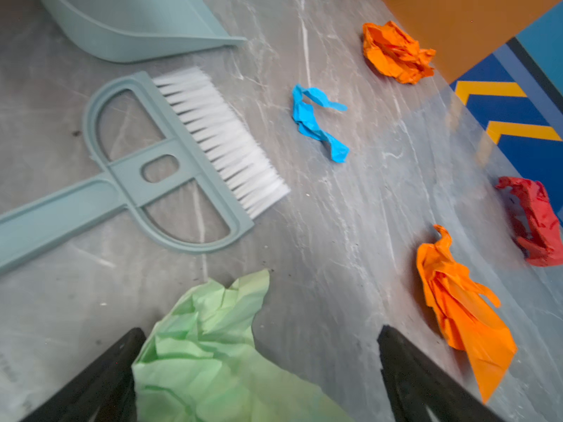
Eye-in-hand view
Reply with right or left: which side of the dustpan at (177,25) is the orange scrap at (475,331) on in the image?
right

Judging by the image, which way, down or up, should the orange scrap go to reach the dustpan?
up

